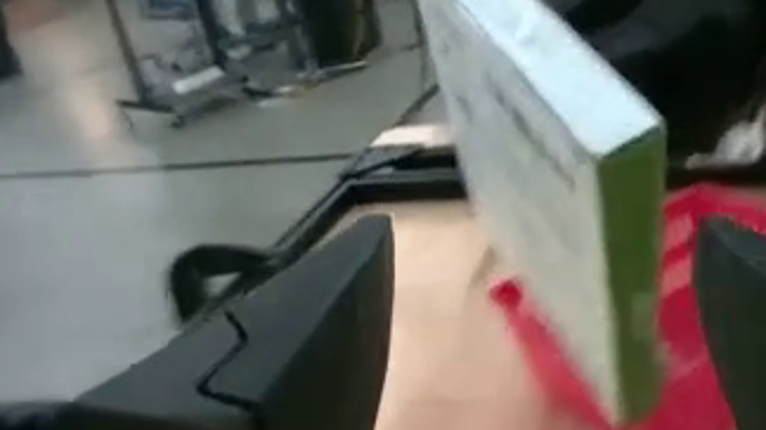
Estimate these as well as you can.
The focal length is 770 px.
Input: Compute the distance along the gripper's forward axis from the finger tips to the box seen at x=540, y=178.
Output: 0.050 metres
